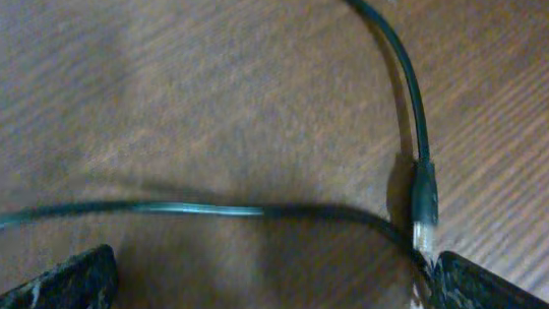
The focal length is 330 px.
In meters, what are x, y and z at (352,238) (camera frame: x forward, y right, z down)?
(0.108, 0.025, 0.027)

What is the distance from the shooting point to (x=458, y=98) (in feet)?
0.408

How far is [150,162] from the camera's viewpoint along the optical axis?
0.366 feet

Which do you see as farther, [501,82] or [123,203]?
[501,82]

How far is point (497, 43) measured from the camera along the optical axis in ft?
0.434

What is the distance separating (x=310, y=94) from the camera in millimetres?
121

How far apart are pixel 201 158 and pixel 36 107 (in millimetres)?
61

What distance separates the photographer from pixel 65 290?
2.91 inches

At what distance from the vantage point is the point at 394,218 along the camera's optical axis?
111 millimetres

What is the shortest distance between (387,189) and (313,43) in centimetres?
6.2

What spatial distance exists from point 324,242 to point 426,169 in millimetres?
43

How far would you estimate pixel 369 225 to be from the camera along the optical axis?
0.109m

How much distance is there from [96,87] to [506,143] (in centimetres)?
15.2

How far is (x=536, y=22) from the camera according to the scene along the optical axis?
13.6cm

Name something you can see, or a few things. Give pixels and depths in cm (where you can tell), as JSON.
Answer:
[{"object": "cable", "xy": [180, 207]}, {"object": "plug", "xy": [423, 206], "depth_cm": 10.7}]

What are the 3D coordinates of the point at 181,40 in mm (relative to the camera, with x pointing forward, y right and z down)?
(124, -35, -44)
